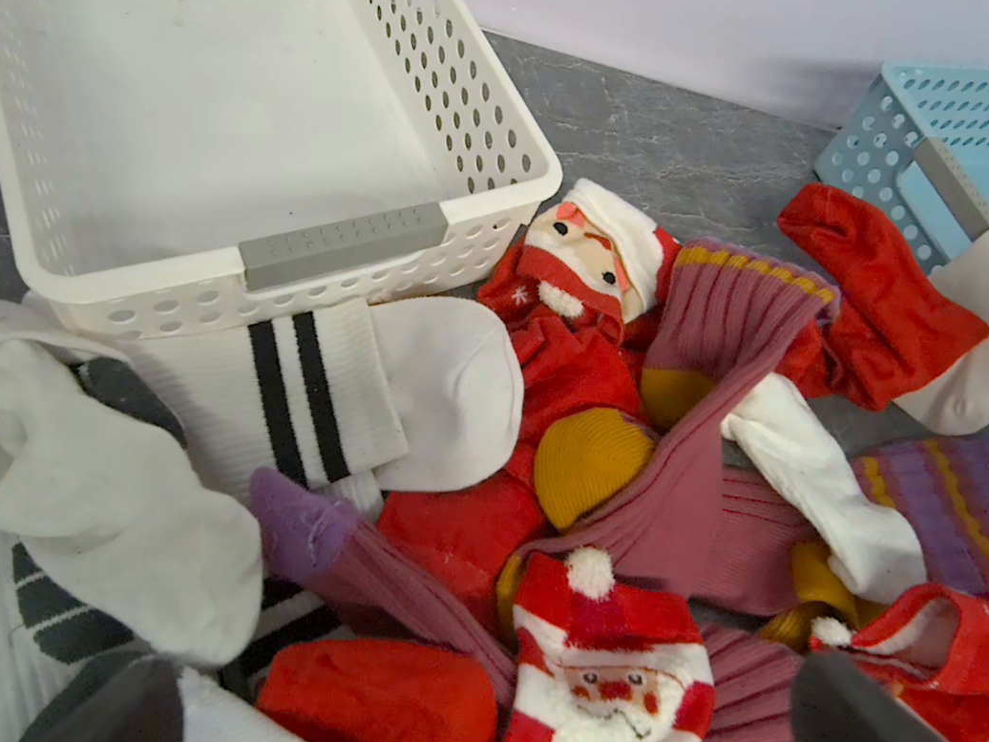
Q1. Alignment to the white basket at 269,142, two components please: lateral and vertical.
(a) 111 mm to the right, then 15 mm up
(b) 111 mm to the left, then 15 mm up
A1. b

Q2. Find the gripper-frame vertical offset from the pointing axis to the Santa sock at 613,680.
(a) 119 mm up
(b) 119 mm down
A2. b

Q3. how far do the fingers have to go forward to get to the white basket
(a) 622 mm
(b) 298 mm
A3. b

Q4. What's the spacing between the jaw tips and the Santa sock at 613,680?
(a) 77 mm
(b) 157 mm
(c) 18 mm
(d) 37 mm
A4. b

